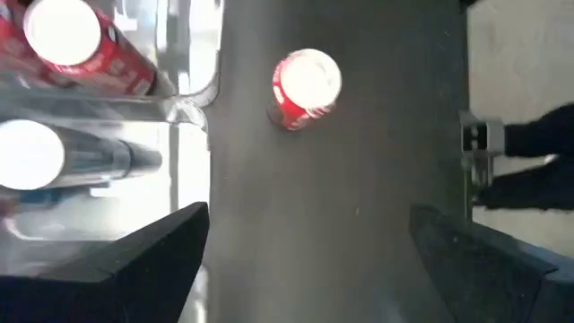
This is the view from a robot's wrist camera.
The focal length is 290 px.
Looking from the camera, should the label 'the red soda can located at [21, 61] is on the left of the pinkish-red soda can located at [308, 72]' be rejected?

no

Could the gripper sweep through the whole left half of the photo and hit the red soda can located at [21, 61]?

yes

